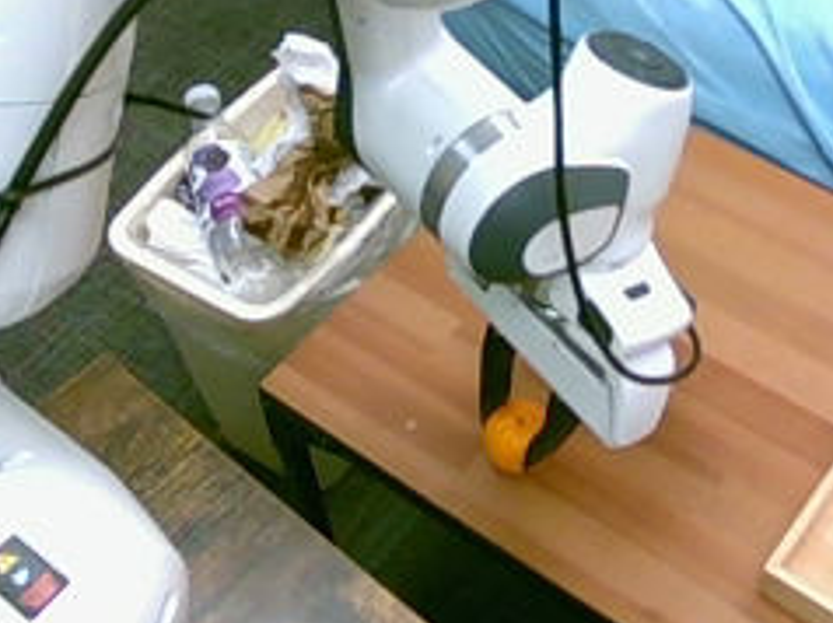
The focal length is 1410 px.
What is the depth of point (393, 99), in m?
0.829
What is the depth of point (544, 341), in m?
0.976
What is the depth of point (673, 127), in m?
0.850
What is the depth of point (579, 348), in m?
0.952
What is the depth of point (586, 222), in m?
0.801
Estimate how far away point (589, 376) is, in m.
0.949
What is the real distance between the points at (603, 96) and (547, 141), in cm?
4.6
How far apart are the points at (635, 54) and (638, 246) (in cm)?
13.1
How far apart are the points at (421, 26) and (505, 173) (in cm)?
16.5
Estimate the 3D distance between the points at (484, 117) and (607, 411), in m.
0.239
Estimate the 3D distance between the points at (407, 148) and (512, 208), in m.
0.081
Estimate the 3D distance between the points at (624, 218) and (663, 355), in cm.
13.1
